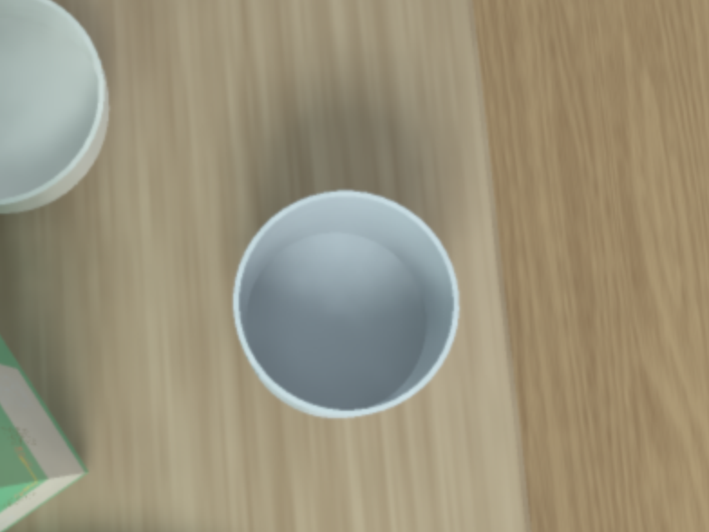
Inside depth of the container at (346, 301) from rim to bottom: 54 mm
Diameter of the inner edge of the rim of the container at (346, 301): 54 mm
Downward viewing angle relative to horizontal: 81 degrees
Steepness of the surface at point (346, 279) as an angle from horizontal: 0 degrees
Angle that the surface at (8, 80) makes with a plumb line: 90 degrees
